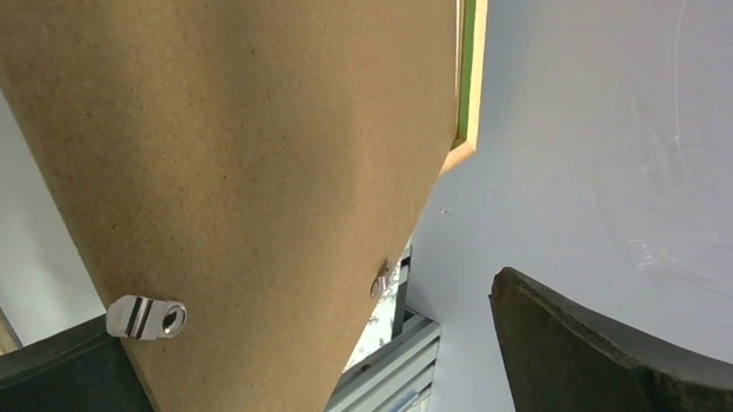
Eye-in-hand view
Prompt: Fingertips to the brown backing board at (224, 61), what's the distance?
(A) 36 mm (B) 280 mm (C) 141 mm (D) 71 mm
Response: (D) 71 mm

Prompt: Fingertips to the small metal clip at (144, 318), what's the distance?
(A) 66 mm (B) 274 mm (C) 134 mm
Response: (A) 66 mm

